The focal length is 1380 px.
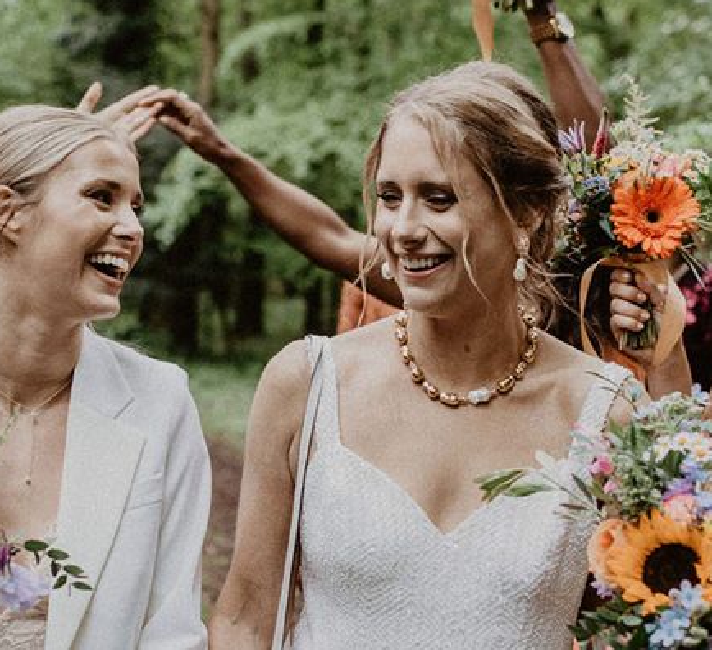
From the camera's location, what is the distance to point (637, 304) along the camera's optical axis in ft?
11.9

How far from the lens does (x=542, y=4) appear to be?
4.93 metres

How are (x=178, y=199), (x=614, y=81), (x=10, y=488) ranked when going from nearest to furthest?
(x=10, y=488) < (x=614, y=81) < (x=178, y=199)

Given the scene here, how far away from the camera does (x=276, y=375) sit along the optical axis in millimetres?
2976

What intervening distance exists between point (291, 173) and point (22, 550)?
632 inches

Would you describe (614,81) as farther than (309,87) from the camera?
No

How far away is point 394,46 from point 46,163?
55.7ft

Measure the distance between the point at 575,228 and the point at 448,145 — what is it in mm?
909

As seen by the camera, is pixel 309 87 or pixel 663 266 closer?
pixel 663 266

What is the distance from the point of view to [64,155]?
3064mm

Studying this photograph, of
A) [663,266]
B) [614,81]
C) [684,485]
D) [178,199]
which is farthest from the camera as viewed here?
[178,199]

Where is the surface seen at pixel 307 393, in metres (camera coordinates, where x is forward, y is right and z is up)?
(2.98, -0.10, -0.15)

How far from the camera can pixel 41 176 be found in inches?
120

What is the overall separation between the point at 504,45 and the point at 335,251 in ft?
39.8

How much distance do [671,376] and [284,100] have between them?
15.9 meters

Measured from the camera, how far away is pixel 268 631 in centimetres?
301

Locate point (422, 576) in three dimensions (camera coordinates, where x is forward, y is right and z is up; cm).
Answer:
(276, 13, -50)

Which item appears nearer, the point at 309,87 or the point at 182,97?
the point at 182,97

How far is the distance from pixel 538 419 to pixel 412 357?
1.00 feet

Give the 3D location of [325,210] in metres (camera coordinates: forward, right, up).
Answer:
(5.23, -0.12, 0.43)

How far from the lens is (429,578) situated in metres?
2.76

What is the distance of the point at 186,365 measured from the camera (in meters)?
22.6

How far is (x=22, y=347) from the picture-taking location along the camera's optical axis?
310cm
